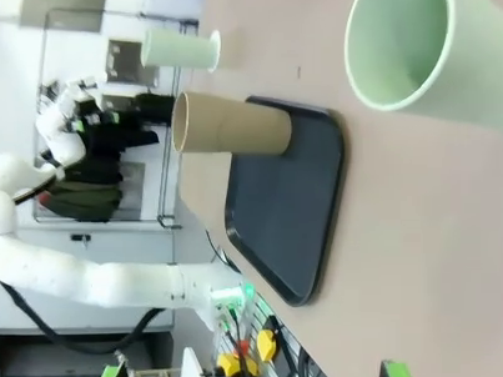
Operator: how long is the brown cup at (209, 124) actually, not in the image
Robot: 16.8 centimeters
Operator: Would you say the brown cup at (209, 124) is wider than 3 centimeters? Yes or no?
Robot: yes
